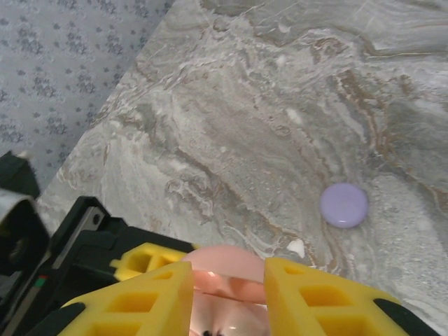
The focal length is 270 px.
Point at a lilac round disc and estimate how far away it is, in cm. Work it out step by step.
Pixel: (344, 205)
Edge pixels: (320, 205), (367, 205)
Apparent size = 367 − 320 = 47 px
Physical size ≈ 4.7 cm
Distance from the camera = focal length × physical size ÷ apparent size = 270 × 4.7 ÷ 47 = 27.0 cm
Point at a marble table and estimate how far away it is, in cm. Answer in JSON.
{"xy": [231, 126], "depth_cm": 42.8}
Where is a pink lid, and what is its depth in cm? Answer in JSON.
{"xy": [224, 262], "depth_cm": 11.1}
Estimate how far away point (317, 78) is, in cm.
39.1
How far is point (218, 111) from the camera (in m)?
0.452
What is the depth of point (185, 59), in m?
0.550
